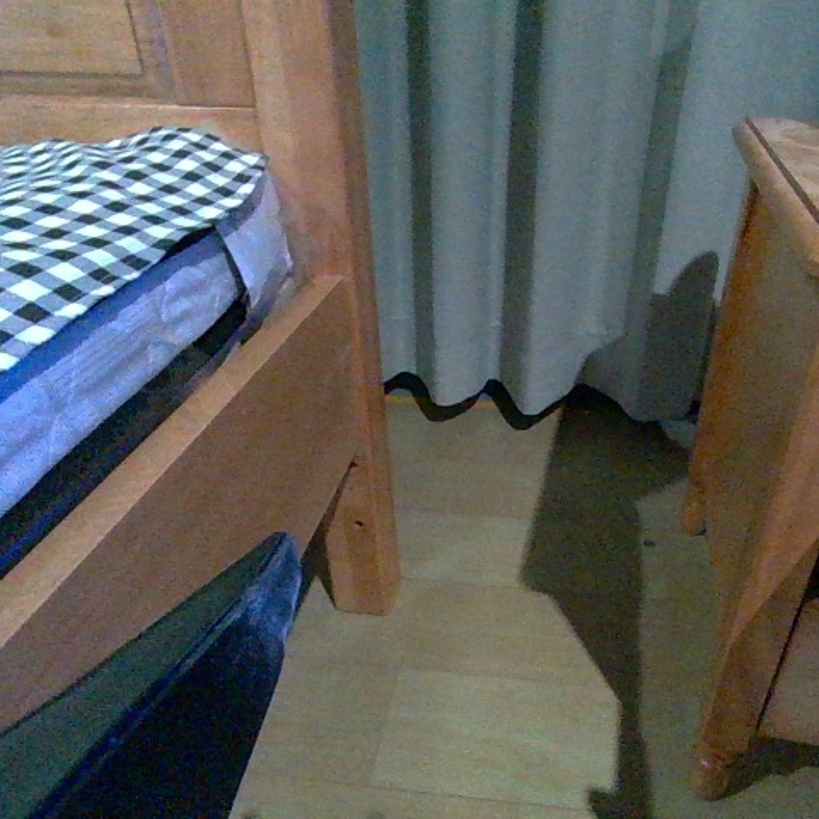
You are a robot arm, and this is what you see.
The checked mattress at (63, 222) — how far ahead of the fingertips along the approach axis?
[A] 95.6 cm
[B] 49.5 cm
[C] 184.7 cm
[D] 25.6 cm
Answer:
[D] 25.6 cm
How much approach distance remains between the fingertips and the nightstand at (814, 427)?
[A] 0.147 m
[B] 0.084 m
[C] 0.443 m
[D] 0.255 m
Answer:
[D] 0.255 m
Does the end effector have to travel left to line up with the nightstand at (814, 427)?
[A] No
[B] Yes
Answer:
[A] No
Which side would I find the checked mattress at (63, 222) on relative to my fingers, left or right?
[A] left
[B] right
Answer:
[A] left
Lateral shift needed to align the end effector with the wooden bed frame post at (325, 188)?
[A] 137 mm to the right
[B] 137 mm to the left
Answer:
[B] 137 mm to the left
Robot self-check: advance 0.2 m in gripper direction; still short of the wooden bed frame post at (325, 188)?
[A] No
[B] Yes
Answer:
[B] Yes
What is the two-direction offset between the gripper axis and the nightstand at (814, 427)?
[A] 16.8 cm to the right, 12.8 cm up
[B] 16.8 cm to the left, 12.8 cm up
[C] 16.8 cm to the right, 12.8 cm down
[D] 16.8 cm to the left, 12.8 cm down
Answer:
[C] 16.8 cm to the right, 12.8 cm down
